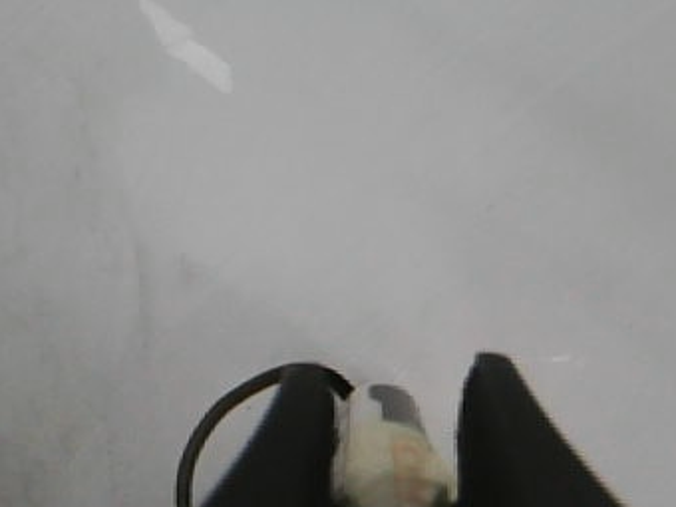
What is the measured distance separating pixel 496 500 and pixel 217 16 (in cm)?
14.7

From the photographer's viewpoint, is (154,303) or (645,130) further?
(154,303)

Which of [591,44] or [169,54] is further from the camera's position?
[169,54]

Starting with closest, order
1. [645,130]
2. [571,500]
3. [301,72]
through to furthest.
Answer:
1. [571,500]
2. [645,130]
3. [301,72]

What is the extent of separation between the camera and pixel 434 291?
19.4 centimetres

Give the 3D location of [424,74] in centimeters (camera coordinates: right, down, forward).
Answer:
(1.7, -3.6, 19.4)

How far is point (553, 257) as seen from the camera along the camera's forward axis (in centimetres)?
18.6

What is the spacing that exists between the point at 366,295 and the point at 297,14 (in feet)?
0.199

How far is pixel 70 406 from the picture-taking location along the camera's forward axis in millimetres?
222

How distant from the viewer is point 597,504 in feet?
0.265

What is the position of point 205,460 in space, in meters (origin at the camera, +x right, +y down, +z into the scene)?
(-0.028, 0.043, 0.212)

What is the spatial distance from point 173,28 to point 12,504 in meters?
0.111

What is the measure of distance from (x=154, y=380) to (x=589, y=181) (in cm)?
10.2

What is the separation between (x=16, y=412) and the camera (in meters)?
0.227

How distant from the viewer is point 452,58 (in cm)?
19.2

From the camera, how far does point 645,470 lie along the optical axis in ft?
0.596

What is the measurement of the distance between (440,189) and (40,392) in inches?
4.00

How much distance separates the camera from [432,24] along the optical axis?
19.3 centimetres

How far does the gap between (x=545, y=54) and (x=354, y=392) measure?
2.99 inches

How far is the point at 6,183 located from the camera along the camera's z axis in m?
0.227

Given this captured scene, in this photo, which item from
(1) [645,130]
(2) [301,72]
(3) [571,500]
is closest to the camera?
(3) [571,500]

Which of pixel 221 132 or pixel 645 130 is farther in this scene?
pixel 221 132

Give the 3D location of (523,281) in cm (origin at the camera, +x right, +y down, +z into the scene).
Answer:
(3.6, 0.5, 18.8)
